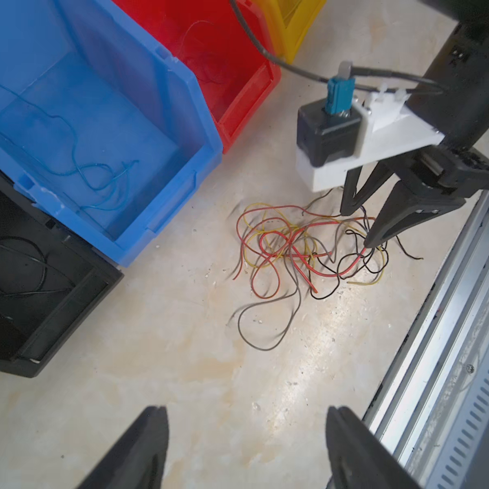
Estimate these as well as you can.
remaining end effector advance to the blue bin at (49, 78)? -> 12.0 inches from the fingertips.
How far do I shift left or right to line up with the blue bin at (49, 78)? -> My estimate is 8.6 inches left.
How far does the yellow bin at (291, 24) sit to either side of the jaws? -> 2.4 inches right, more or less.
